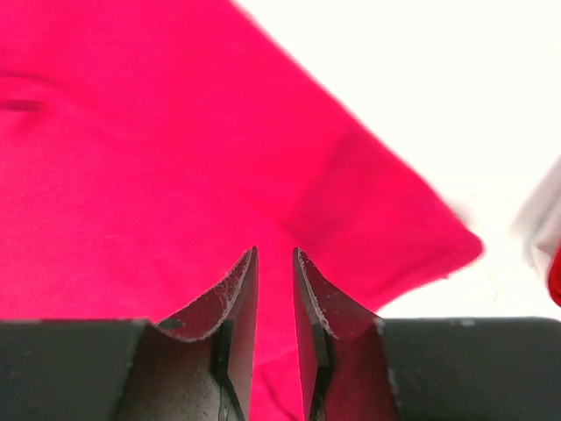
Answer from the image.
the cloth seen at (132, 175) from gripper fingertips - 9.1 cm
